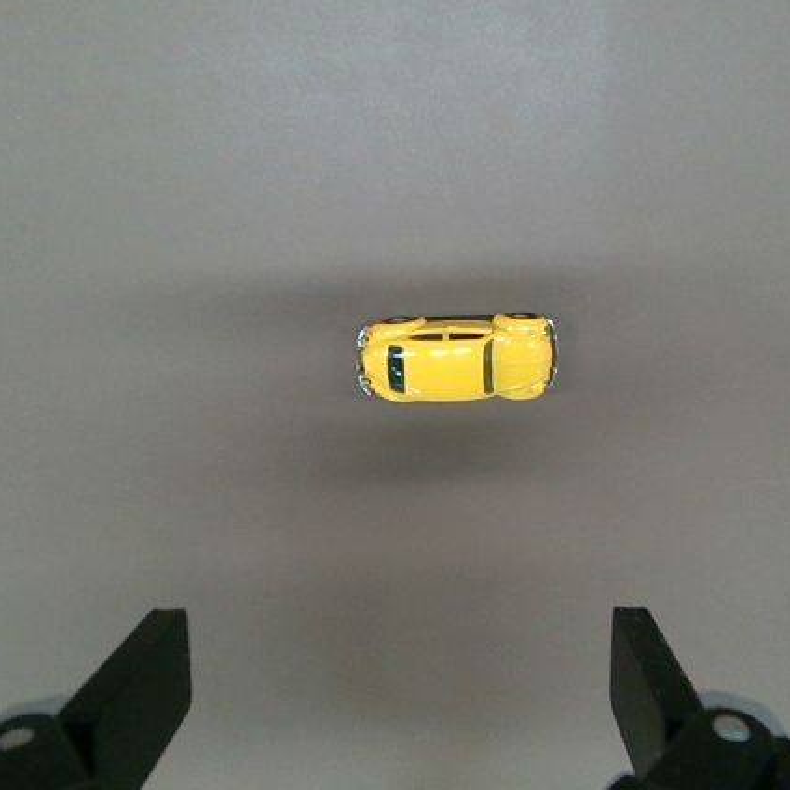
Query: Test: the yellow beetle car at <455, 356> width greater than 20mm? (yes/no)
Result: yes
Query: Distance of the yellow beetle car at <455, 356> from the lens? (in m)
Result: About 0.382m.
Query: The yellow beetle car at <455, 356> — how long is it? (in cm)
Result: It's 11.0cm long.
